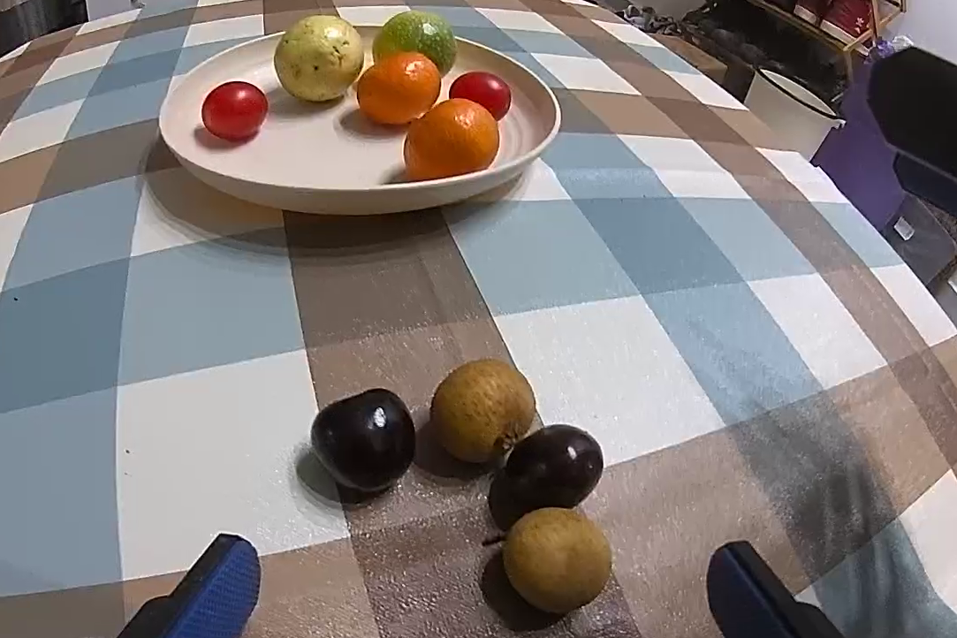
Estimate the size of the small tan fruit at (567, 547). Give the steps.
Physical size ≈ 2.8 cm
Opposite edges: (520, 595), (593, 522)
Size in the image = √((593 - 520)² + (595 - 522)²) = 103 px
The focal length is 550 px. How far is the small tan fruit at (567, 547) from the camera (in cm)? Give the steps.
Distance = focal length · physical size / size in the image = 550 · 2.8 / 103 = 15.0 cm
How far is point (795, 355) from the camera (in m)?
0.24
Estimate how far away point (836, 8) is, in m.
1.08
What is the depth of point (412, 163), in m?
0.24
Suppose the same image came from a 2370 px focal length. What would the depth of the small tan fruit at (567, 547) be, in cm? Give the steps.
Distance = focal length · physical size / size in the image = 2370 · 2.8 / 103 = 64.4 cm
